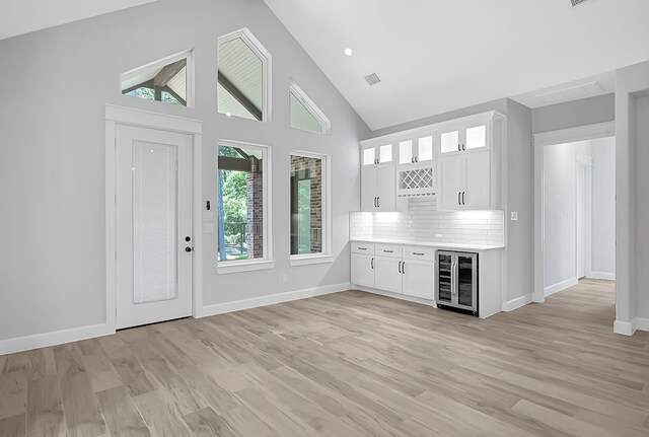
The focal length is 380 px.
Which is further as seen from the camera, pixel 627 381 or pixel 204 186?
pixel 204 186

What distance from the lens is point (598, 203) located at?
7840 millimetres

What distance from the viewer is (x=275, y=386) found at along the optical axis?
299 cm

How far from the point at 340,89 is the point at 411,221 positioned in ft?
8.60

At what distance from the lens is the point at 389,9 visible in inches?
193

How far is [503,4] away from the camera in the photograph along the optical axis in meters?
4.21

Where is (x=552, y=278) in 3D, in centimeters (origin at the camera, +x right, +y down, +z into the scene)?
(386, 102, 645)

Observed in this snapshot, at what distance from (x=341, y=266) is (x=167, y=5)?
181 inches

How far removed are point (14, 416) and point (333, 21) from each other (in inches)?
220

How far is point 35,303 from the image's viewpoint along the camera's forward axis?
385 centimetres

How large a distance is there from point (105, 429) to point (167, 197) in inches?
116

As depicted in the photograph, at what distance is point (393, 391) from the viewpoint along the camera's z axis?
9.45ft

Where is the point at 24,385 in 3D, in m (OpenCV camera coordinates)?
(-2.38, 1.33, 3.01)

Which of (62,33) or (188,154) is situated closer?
(62,33)

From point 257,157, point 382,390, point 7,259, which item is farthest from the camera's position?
point 257,157

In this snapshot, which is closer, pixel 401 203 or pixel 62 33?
pixel 62 33

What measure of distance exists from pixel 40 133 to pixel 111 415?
9.68 feet

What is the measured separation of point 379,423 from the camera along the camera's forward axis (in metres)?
2.45

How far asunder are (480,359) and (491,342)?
0.59 meters

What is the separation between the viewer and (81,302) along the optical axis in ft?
13.5

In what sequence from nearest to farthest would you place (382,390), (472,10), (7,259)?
1. (382,390)
2. (7,259)
3. (472,10)

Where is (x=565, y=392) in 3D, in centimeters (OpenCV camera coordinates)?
(180, 130, 284)

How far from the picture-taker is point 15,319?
12.3 ft
